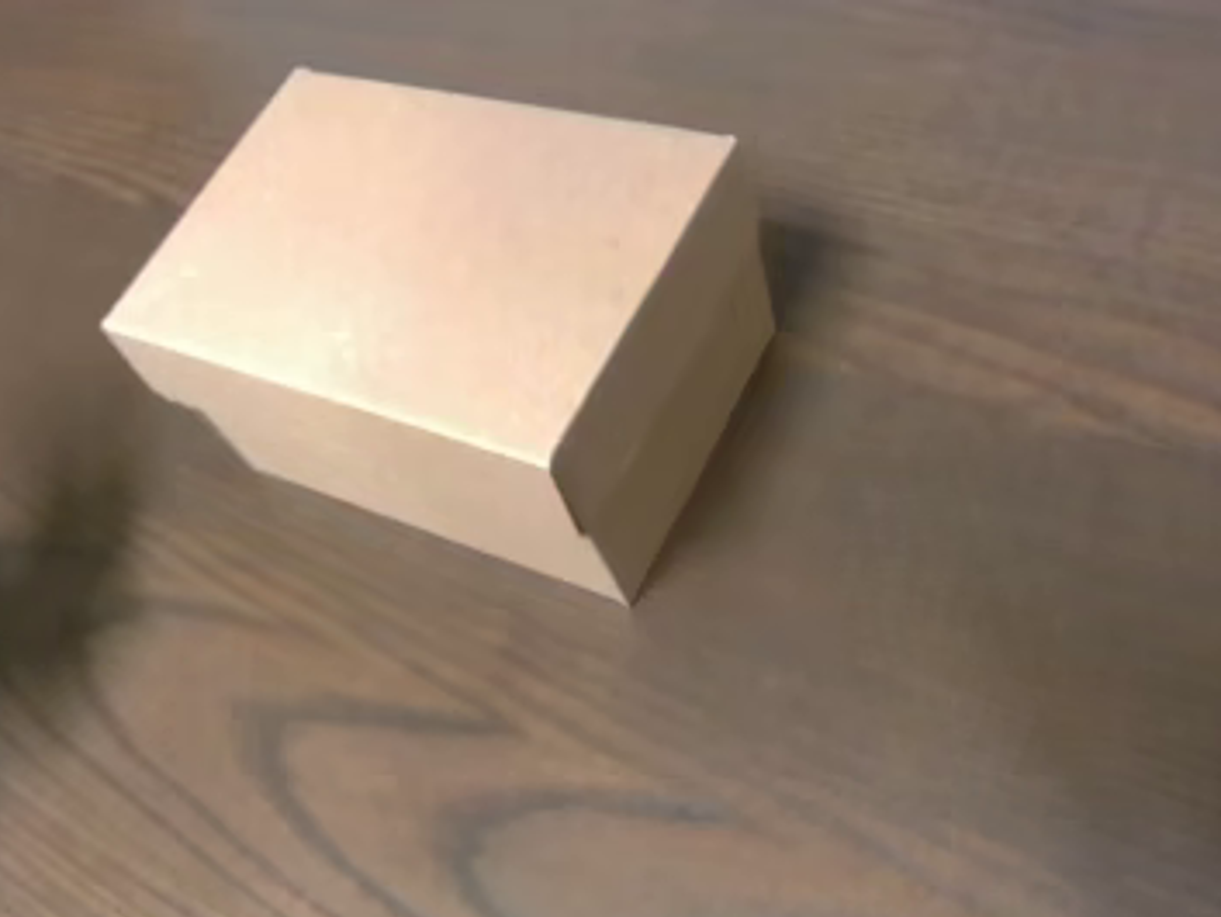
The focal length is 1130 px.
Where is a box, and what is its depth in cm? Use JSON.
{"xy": [447, 306], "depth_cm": 36.0}
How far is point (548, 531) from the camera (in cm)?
37.7
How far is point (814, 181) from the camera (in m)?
0.476
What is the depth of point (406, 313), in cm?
36.3
